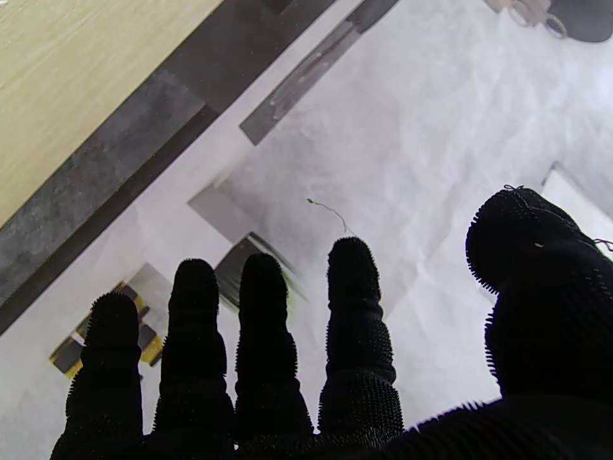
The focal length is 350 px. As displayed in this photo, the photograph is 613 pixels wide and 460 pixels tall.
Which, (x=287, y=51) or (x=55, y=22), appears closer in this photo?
(x=55, y=22)

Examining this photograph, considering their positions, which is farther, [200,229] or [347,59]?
[347,59]

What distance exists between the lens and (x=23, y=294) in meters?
0.357

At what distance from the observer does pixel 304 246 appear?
450 mm

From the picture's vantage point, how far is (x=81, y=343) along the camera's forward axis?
0.366 meters

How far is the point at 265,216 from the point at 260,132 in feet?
0.358

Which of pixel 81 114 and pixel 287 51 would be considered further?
pixel 287 51

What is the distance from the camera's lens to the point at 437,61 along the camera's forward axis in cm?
53.9

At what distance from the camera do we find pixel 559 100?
0.602 metres

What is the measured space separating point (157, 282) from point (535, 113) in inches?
24.41

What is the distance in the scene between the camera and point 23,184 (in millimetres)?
341

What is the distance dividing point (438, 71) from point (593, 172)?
1.017 feet

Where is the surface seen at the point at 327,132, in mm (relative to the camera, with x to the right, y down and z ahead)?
(27, -130, 473)

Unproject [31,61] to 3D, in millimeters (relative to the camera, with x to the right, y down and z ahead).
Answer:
(-194, -119, 232)

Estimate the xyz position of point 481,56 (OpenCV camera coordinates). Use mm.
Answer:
(273, -272, 567)

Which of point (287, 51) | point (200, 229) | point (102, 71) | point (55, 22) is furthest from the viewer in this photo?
point (287, 51)

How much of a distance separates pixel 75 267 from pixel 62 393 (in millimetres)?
136

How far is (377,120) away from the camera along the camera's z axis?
1.625 ft

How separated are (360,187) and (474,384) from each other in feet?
1.005

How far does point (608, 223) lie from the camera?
1.933 ft

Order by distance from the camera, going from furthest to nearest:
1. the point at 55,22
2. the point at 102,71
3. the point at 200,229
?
the point at 200,229 > the point at 102,71 > the point at 55,22

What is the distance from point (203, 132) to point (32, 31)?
0.219m

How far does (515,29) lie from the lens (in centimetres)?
60.1
